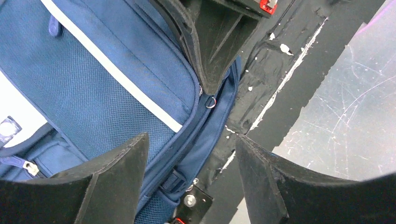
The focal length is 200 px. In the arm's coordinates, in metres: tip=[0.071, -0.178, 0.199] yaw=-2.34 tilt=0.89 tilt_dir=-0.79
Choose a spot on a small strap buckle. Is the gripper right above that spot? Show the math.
Small strap buckle: at (173, 181)
Where the gripper would land: (190, 131)
Error right in the image ≈ -0.022 m
Error up in the image ≈ -0.073 m
Image right, in the arm's axes = (cos(yaw), sin(yaw)) = (cos(-2.34), sin(-2.34)) = (-0.696, -0.718)
Image up, in the arm's axes = (-sin(yaw), cos(yaw)) = (0.718, -0.696)
Move = error right * image right + error up * image up = -0.022 * (-0.696, -0.718) + (-0.073) * (0.718, -0.696) = (-0.037, 0.067) m
Goal = tip + move = (0.071, -0.178) + (-0.037, 0.067) = (0.034, -0.111) m
Distance to move = sqrt((-0.037)^2 + 0.067^2) = 0.077 m
Lined up (within 0.02 m)? 0.077 >= 0.02, so no
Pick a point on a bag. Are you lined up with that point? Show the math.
Bag: at (93, 79)
Where the gripper would land: (190, 131)
Error right in the image ≈ -0.104 m
Error up in the image ≈ 0.055 m
Image right, in the arm's axes = (cos(yaw), sin(yaw)) = (cos(-2.34), sin(-2.34)) = (-0.696, -0.718)
Image up, in the arm's axes = (-sin(yaw), cos(yaw)) = (0.718, -0.696)
Move = error right * image right + error up * image up = -0.104 * (-0.696, -0.718) + 0.055 * (0.718, -0.696) = (0.112, 0.036) m
Goal = tip + move = (0.071, -0.178) + (0.112, 0.036) = (0.183, -0.142) m
Distance to move = sqrt(0.112^2 + 0.036^2) = 0.118 m
Lined up (within 0.02 m)? 0.118 >= 0.02, so no
